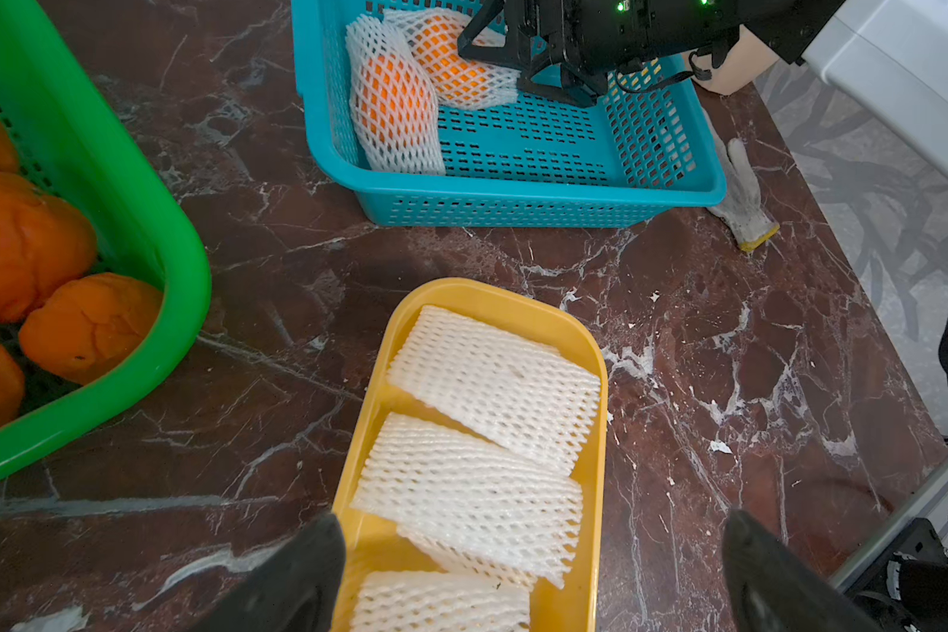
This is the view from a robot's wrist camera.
**Question:** Assuming grippers parked at each side edge of the image and the closer one picks things up, will the right gripper pick up the orange at column 79, row 334?
a: no b: yes
**Answer:** a

**Question:** If you push the orange at column 79, row 334 sideways from its left side, as seen from the camera, does it move toward the gripper or away from the gripper?
a: toward the gripper b: away from the gripper
**Answer:** a

